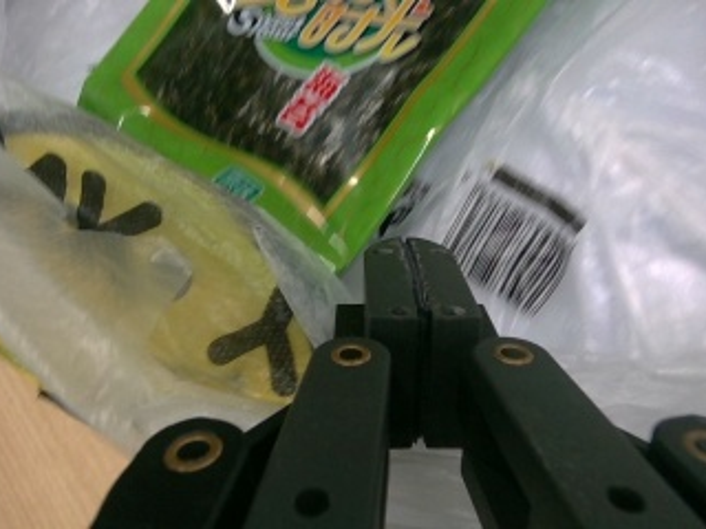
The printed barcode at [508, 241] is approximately 29 mm in width.
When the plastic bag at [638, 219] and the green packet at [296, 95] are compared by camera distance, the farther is the green packet.
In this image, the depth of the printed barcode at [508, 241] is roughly 117 mm.
